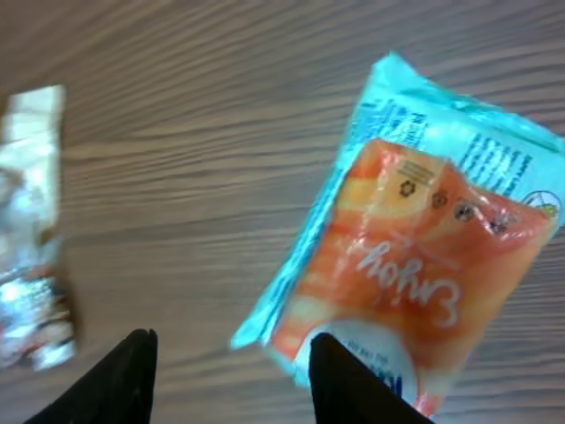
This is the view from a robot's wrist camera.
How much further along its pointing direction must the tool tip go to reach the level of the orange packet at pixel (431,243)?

0.021 metres

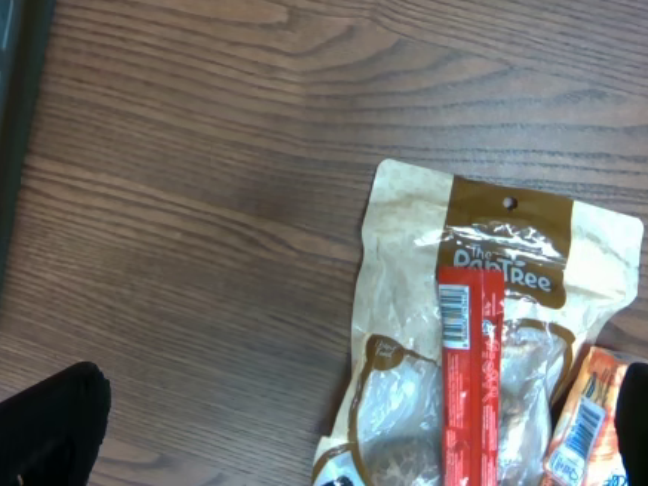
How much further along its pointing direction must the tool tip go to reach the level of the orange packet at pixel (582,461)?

0.098 metres

